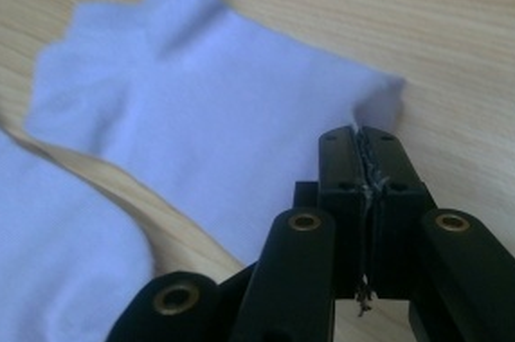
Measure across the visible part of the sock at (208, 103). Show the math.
Real size ≈ 8.2 cm
Edge pixels: (155, 192), (256, 24)
Size in pixels = √((256 − 155)² + (192 − 24)²) = 196 px
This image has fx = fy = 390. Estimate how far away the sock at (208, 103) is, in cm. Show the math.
Distance = focal length × real size ÷ size in pixels = 390 × 8.2 ÷ 196 = 16.3 cm
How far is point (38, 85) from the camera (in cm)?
17.9
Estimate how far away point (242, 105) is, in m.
0.159
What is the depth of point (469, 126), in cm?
14.1
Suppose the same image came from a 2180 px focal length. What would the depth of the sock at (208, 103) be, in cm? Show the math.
Distance = focal length × real size ÷ size in pixels = 2180 × 8.2 ÷ 196 = 91.2 cm
